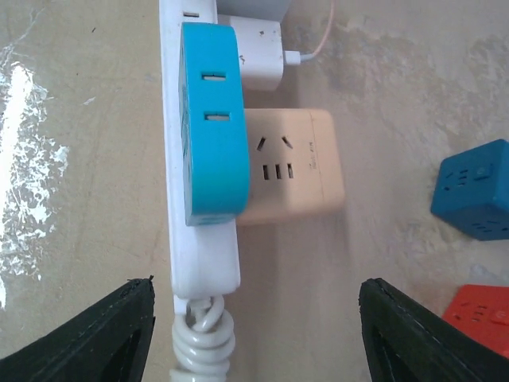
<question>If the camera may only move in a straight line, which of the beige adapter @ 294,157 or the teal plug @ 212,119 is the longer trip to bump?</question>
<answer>The beige adapter.</answer>
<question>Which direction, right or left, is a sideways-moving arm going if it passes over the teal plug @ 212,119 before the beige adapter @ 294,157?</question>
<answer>Right.</answer>
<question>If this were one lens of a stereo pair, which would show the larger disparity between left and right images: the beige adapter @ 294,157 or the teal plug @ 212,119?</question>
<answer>The teal plug.</answer>
